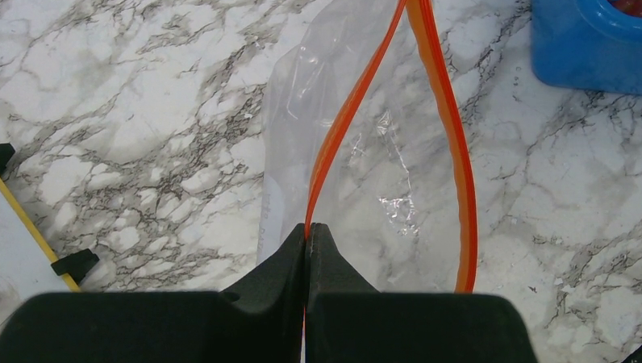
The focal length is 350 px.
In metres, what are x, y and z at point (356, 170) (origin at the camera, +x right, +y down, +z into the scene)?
(0.036, -0.011, 0.354)

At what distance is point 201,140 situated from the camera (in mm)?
368

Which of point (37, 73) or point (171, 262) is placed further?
point (37, 73)

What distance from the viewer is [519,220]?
13.25 inches

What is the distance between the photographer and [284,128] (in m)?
0.37

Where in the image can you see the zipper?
[348,118]

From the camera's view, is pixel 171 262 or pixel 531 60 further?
pixel 531 60

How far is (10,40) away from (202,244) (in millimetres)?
334

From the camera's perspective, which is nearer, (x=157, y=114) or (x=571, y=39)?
(x=571, y=39)

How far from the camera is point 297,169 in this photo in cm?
35.6

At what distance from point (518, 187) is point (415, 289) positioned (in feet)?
0.48

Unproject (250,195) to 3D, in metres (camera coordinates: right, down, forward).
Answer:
(-0.071, 0.014, 0.352)

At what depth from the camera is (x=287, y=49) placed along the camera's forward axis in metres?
0.39

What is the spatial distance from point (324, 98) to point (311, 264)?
0.30 metres

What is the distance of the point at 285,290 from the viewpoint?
80 mm

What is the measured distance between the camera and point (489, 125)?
361 millimetres

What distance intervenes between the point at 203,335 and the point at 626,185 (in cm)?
44.2

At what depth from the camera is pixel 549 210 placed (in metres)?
0.34
